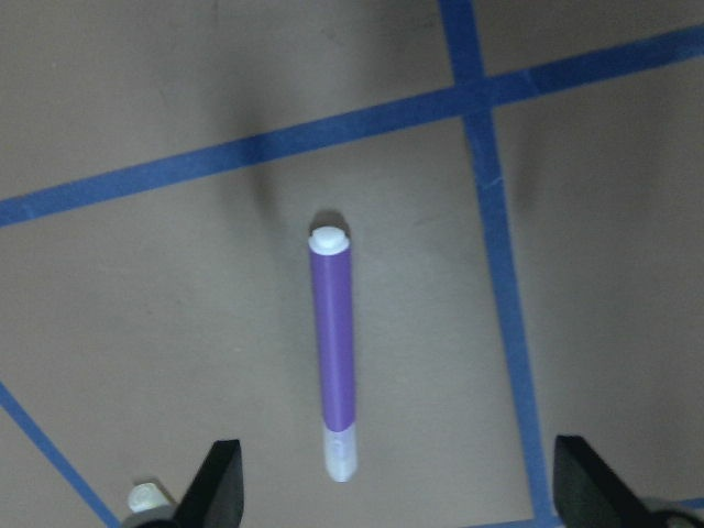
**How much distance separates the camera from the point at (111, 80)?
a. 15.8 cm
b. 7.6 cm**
a. 15.8 cm

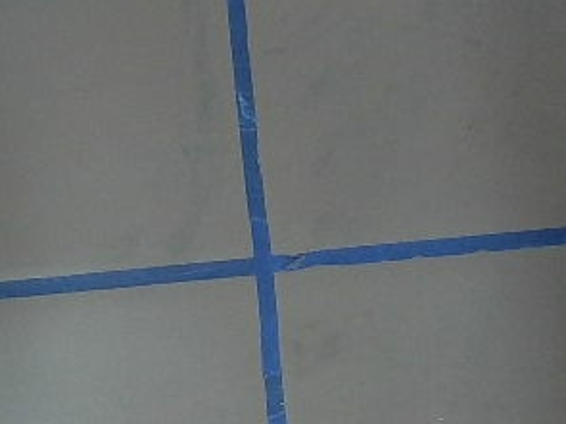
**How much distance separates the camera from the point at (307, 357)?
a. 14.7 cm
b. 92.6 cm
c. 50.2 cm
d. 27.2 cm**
c. 50.2 cm

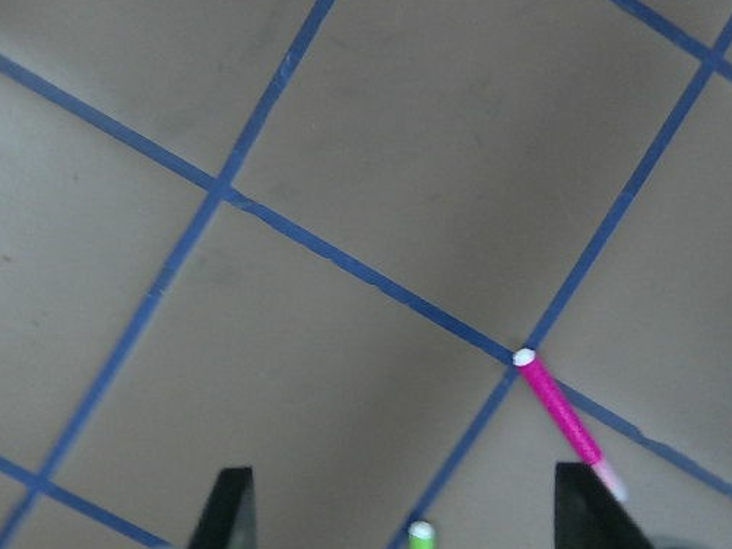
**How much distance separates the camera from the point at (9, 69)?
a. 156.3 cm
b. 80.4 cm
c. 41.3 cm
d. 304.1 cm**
c. 41.3 cm

